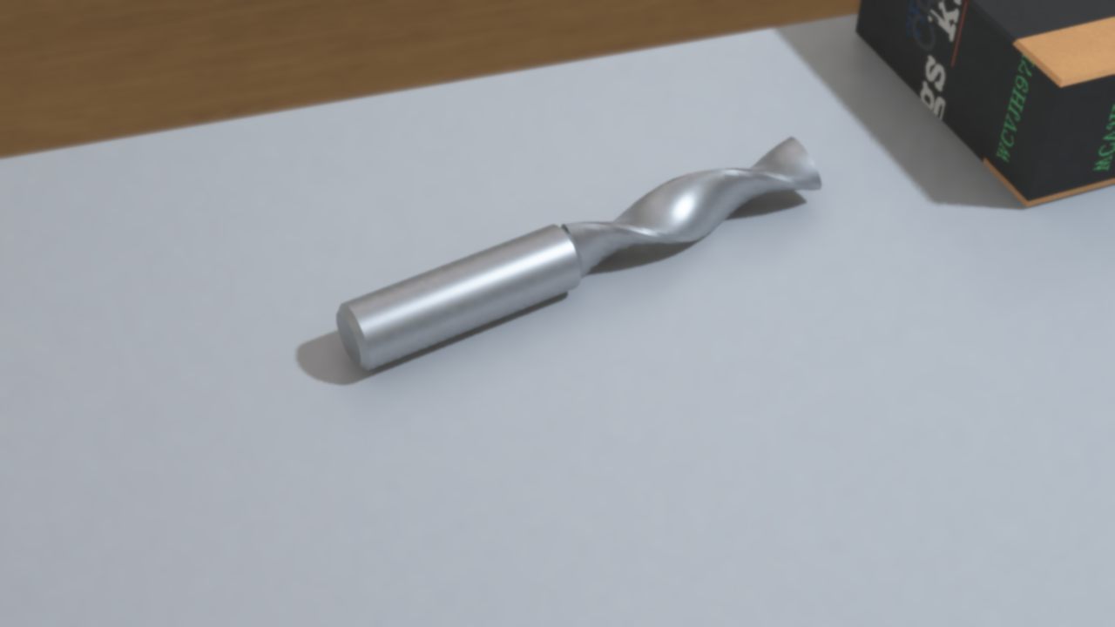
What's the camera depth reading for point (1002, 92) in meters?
0.291 m.
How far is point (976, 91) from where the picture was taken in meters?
0.300 m.
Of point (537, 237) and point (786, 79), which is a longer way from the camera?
Point (786, 79).
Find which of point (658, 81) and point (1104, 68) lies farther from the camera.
Point (658, 81).
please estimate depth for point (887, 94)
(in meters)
0.323 m.
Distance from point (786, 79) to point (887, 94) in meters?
0.022 m.
